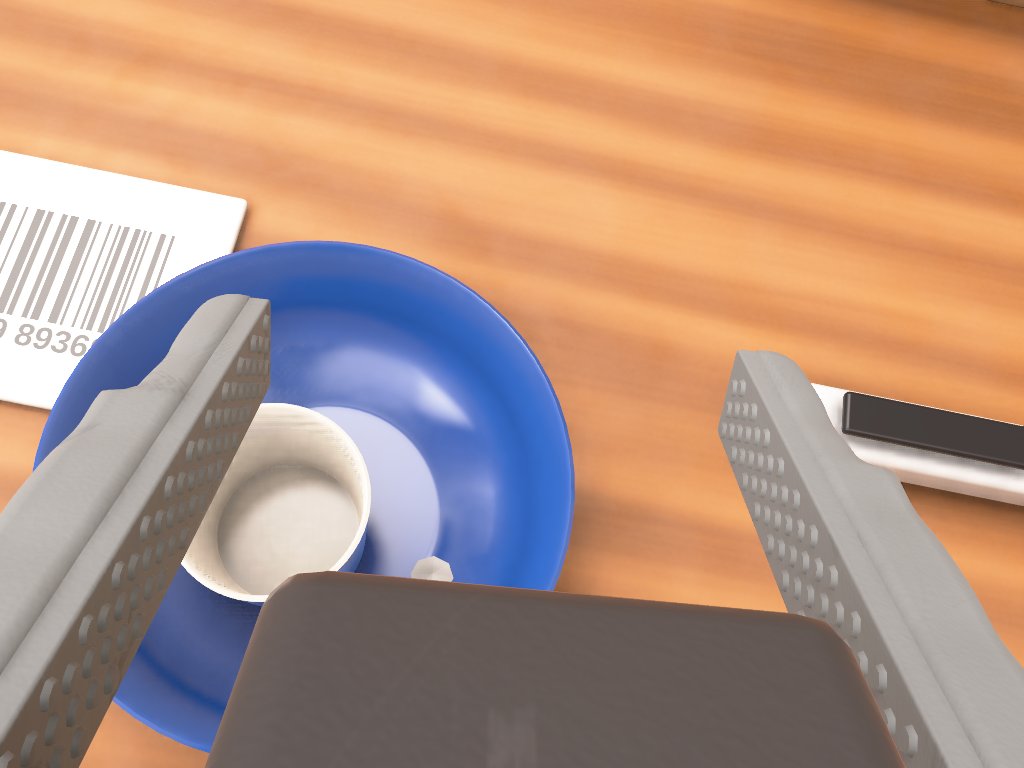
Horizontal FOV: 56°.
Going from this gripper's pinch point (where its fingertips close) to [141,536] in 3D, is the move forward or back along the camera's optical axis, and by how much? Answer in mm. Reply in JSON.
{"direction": "back", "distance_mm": 63}

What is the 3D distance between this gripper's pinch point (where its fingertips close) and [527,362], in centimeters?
17.6

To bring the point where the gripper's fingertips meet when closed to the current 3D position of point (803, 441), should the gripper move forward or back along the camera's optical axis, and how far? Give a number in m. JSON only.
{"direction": "back", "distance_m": 0.030}

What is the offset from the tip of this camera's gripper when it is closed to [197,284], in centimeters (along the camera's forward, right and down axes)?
(17.8, -11.2, -3.3)

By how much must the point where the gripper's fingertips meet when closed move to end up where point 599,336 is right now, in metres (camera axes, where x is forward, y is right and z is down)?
(0.247, 0.040, -0.018)

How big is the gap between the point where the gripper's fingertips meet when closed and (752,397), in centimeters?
4.3

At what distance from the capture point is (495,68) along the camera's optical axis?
0.46 metres

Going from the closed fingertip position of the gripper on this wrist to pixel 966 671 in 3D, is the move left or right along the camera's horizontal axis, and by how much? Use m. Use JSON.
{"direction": "right", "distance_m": 0.048}

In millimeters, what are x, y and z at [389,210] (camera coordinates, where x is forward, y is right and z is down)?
(428, -55, -78)

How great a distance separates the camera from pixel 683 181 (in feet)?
1.47

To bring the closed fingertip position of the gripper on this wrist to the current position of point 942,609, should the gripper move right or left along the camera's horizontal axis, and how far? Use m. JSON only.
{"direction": "right", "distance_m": 0.049}

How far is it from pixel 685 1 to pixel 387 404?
26.5cm

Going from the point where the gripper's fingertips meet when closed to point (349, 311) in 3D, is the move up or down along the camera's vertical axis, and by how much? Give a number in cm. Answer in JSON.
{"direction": "up", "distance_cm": 2.6}

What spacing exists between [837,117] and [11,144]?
1.263 ft

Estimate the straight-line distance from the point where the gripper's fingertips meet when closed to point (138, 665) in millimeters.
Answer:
212

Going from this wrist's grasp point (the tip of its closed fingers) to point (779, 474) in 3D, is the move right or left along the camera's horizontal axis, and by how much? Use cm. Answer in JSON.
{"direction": "right", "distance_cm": 4.0}

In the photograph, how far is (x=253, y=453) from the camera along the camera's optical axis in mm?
349

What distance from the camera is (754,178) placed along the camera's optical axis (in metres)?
0.45

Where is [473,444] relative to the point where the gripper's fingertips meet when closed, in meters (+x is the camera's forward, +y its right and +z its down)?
(0.208, -0.013, 0.027)

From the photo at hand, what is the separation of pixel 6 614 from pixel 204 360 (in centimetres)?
5.7
